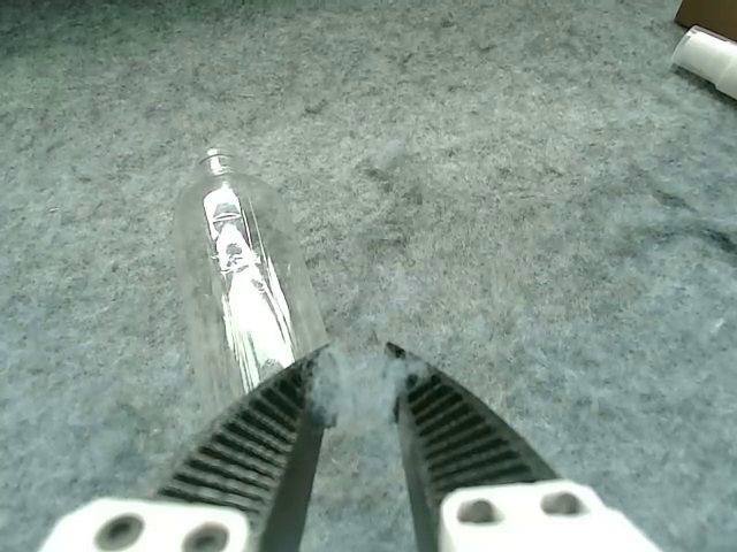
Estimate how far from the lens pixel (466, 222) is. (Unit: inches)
8.4 inches or so.

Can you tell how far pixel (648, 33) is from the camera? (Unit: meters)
0.265 meters, roughly.

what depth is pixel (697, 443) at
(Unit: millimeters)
The camera is 169 millimeters from pixel (697, 443).

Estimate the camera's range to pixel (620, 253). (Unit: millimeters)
204 millimeters from the camera.

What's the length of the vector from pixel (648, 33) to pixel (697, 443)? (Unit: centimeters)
Close to 20.5 centimeters.

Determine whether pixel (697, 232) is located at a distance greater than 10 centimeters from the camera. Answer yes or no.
Yes

